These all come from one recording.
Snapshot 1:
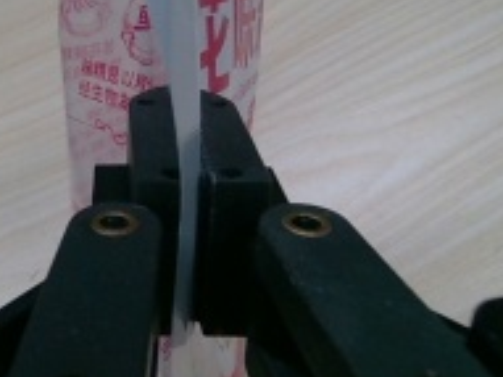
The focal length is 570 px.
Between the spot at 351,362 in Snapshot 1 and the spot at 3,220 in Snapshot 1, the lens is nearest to the spot at 351,362 in Snapshot 1.
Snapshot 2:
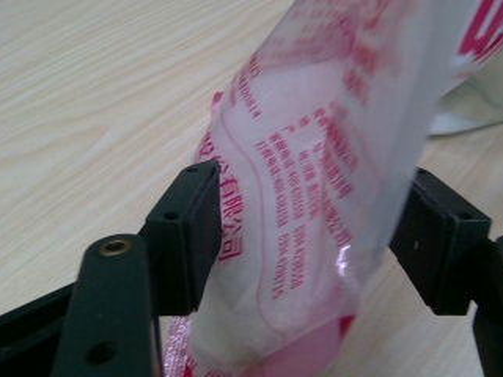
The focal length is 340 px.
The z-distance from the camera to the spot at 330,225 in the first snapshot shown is 8cm.
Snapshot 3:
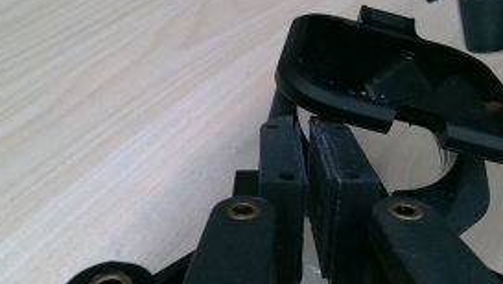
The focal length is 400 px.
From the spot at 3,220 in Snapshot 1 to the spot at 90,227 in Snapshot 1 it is 22cm.
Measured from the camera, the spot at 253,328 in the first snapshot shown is 8cm away.
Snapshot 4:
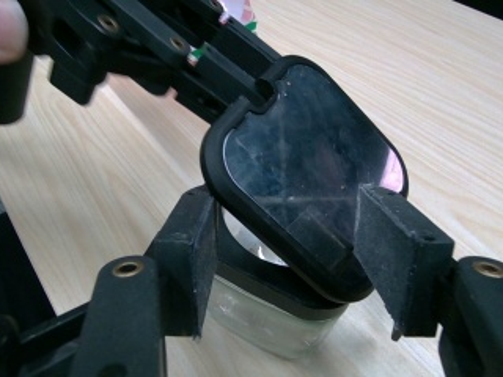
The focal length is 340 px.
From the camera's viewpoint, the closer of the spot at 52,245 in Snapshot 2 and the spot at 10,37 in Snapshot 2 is the spot at 52,245 in Snapshot 2.
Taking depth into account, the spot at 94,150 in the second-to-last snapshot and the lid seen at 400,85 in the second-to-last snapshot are 16cm apart.
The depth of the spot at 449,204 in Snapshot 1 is 28cm.
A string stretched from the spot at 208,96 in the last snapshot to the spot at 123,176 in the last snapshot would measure 15cm.
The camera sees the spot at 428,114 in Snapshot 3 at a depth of 12cm.
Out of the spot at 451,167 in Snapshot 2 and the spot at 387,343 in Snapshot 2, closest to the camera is the spot at 387,343 in Snapshot 2.
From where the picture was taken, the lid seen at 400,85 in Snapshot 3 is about 13cm away.
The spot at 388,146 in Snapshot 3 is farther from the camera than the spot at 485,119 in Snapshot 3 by 11cm.
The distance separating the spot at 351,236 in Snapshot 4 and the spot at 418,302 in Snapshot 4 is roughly 4cm.
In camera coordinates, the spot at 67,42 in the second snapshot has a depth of 24cm.
